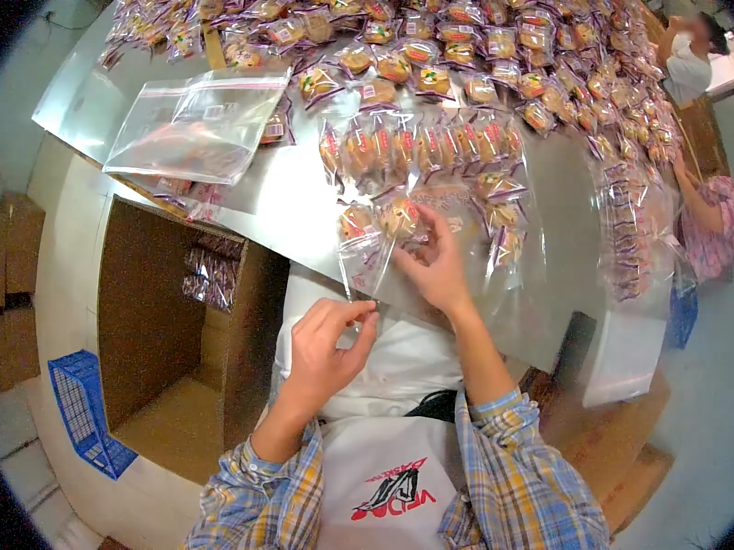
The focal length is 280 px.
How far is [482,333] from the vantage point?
33.3cm

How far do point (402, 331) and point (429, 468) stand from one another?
25.0 cm

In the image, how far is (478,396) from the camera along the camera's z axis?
1.129 ft

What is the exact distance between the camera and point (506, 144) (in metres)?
0.38

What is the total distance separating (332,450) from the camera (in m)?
0.35

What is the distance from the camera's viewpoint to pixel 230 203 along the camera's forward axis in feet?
1.30

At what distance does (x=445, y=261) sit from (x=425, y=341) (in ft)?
0.54

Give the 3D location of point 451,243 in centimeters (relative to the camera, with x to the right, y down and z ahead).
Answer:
(10.7, -4.0, 34.6)

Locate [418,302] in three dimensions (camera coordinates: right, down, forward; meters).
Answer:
(0.076, 0.041, 0.418)

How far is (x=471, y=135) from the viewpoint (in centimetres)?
36.5

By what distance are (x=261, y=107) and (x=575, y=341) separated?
72.6cm

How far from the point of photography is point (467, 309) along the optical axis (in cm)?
33.9

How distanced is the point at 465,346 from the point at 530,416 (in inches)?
5.54

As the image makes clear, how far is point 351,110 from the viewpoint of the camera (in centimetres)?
41.7

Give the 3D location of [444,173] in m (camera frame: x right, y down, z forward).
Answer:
(0.122, -0.163, 0.420)

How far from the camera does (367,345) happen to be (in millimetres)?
299
